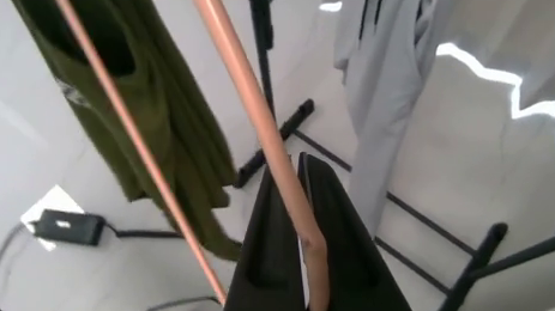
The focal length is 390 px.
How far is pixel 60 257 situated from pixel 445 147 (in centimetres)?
128.1

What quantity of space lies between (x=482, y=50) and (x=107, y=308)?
146.6cm

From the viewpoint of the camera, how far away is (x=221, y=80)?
1470 mm

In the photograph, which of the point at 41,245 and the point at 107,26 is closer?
the point at 107,26

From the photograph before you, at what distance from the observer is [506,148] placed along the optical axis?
50.70 inches

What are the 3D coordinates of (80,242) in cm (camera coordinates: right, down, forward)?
(-60.7, 26.6, 114.7)

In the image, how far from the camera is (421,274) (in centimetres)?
110.2

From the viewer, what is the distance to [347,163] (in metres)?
1.273

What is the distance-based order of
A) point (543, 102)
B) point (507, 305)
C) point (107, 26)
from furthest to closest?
point (543, 102) > point (507, 305) > point (107, 26)

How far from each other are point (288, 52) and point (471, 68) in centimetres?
67.2

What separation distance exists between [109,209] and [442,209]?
1.055 m

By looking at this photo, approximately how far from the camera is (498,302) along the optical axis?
106.6 centimetres

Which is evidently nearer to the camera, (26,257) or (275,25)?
(26,257)

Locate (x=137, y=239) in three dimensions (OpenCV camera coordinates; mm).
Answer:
(-441, 264, 1179)

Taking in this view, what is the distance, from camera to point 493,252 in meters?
1.122

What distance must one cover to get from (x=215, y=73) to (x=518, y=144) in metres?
1.085

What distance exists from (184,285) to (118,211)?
33.7 cm

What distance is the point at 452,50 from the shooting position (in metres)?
1.454

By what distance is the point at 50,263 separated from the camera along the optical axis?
1.142m

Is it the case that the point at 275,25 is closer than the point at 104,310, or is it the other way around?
the point at 104,310

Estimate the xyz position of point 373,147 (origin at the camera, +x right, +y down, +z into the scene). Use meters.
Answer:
(0.141, -0.012, 0.583)

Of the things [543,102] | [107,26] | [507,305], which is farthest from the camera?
[543,102]

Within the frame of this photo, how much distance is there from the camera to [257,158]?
1.286 metres
